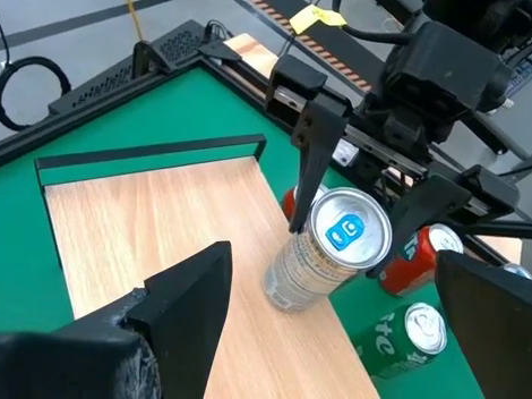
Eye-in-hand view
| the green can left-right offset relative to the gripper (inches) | 3.8 right |
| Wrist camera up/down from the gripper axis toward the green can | down |
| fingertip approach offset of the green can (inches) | 8.5 |
